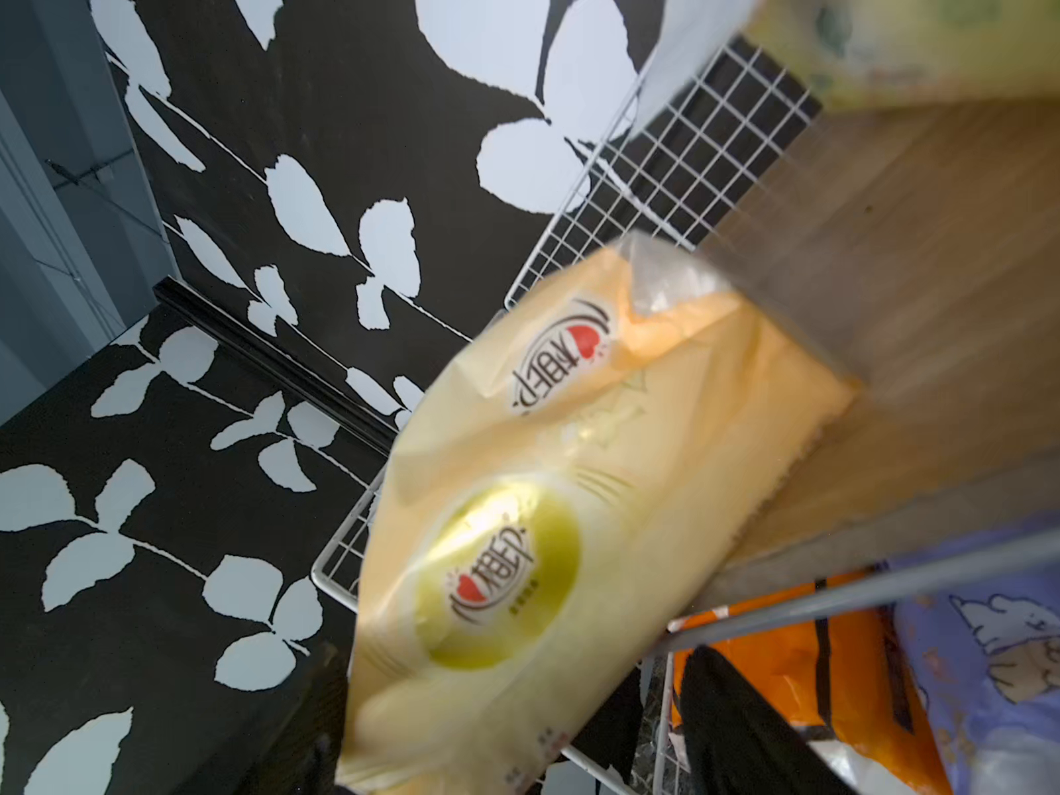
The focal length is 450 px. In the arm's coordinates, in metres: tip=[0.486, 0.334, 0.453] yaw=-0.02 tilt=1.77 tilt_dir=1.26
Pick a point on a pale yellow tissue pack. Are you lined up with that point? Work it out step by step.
Pale yellow tissue pack: pixel (595, 445)
Where the gripper would land if it went straight down: (510, 662)
Error right in the picture ≈ 0.046 m
Error up in the picture ≈ -0.015 m, ignoring height (the point only appears above the landing spot because of the viewpoint)
Picture right, in the arm's axes = (cos(yaw), sin(yaw)) = (cos(-0.02), sin(-0.02)) = (1.000, -0.020)
Picture up, in the arm's axes = (-sin(yaw), cos(yaw)) = (0.020, 1.000)
Move = error right · picture right + error up · picture up = 0.046 · (1.000, -0.020) + (-0.015) · (0.020, 1.000) = (0.046, -0.016) m
Target = tip + move = (0.486, 0.334) + (0.046, -0.016) = (0.532, 0.318) m
Distance to move = √(0.046² + (-0.016)²) = 0.049 m
Lined up (within 0.02 m)? 0.049 ≥ 0.02, so no
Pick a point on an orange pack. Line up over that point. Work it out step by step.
Orange pack: pixel (829, 672)
Where the gripper would land if it went straight down: (510, 662)
Error right in the picture ≈ 0.031 m
Error up in the picture ≈ 0.055 m, ignoring height (the point only appears below the landing spot because of the viewpoint)
Picture right, in the arm's axes = (cos(yaw), sin(yaw)) = (cos(-0.02), sin(-0.02)) = (1.000, -0.020)
Picture up, in the arm's axes = (-sin(yaw), cos(yaw)) = (0.020, 1.000)
Move = error right · picture right + error up · picture up = 0.031 · (1.000, -0.020) + 0.055 · (0.020, 1.000) = (0.032, 0.054) m
Target = tip + move = (0.486, 0.334) + (0.032, 0.054) = (0.518, 0.388) m
Distance to move = √(0.032² + 0.054²) = 0.063 m
Lined up to begin with (within 0.02 m)? 0.063 ≥ 0.02, so no
